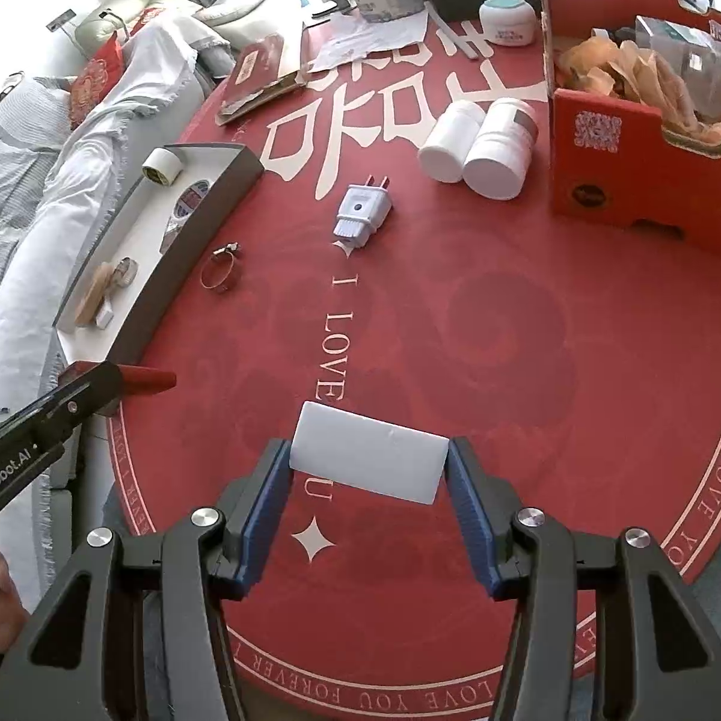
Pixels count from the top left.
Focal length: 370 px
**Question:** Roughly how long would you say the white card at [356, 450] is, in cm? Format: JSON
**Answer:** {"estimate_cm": 4.9}

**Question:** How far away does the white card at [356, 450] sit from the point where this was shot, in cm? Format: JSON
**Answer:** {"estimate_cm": 11.4}

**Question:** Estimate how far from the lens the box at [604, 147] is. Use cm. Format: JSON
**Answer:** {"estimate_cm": 13.3}

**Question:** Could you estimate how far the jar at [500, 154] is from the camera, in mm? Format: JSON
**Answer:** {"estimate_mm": 184}

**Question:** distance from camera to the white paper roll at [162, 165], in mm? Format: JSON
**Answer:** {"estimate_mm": 357}

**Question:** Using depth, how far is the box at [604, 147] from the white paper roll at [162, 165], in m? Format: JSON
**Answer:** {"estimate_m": 0.444}

